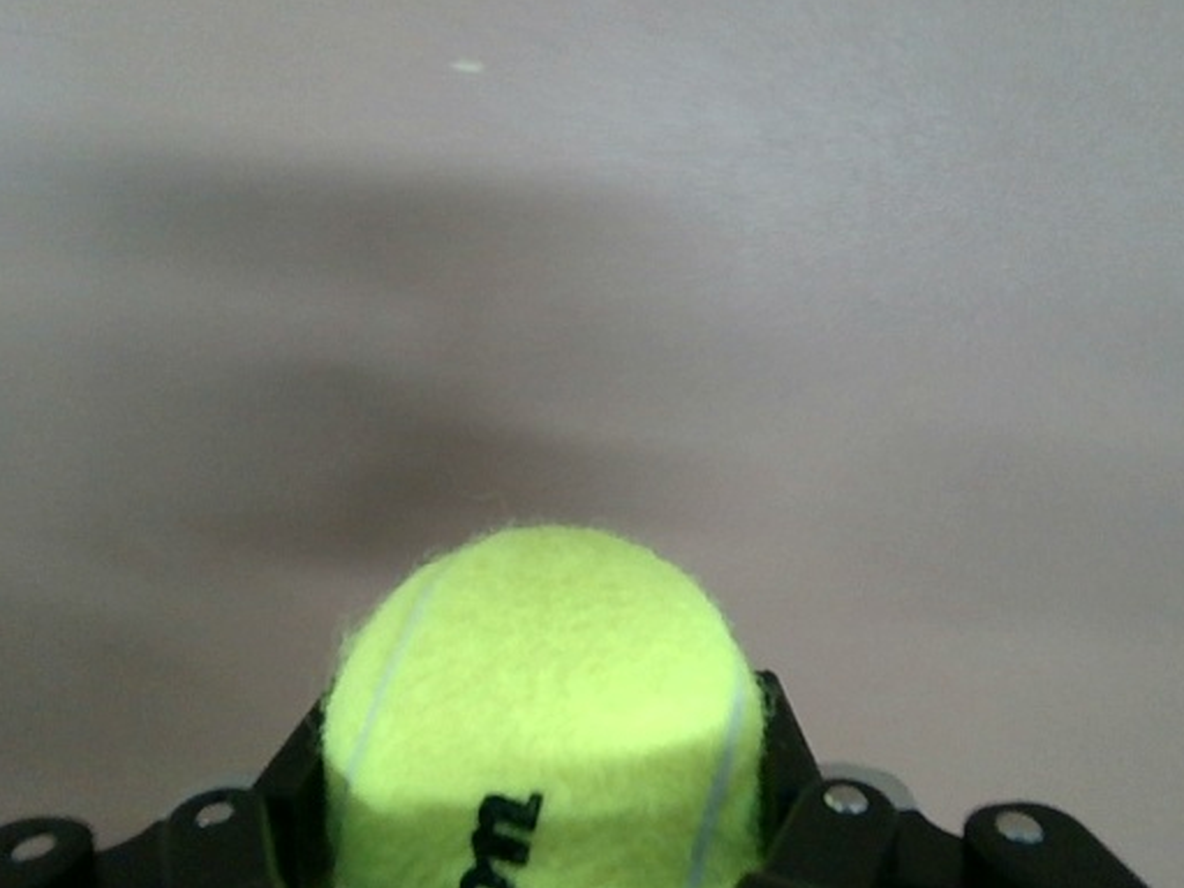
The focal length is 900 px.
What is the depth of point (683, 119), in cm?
27.6
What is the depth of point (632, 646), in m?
0.117
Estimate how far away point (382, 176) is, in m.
0.276
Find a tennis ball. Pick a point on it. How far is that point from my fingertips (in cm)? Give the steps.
Where the fingertips would meet: pixel (554, 708), depth ≈ 16.4 cm
Tennis ball: pixel (544, 736), depth ≈ 10.8 cm
Forward = object depth - fingertip depth = 10.8 - 16.4 = -5.6 cm
Right of the fingertips ≈ 0.2 cm
Down from the fingertips ≈ -1.7 cm
Straight-line distance = sqrt(forward^2 + right^2 + down^2) = sqrt((-5.6)^2 + 0.2^2 + (-1.7)^2) = 5.9 cm
